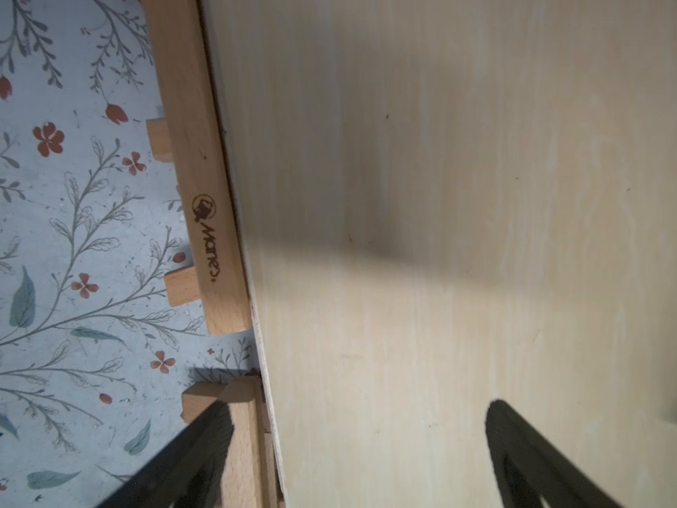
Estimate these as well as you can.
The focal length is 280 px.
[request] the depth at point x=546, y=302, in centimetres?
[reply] About 13.9 centimetres
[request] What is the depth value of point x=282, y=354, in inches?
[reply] About 5.7 inches
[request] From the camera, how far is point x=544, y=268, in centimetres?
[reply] About 13.6 centimetres
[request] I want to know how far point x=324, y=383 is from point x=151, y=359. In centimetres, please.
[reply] About 11.8 centimetres
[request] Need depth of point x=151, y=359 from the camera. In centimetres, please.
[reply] About 18.8 centimetres
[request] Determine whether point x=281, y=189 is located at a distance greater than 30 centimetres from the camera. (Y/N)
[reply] N
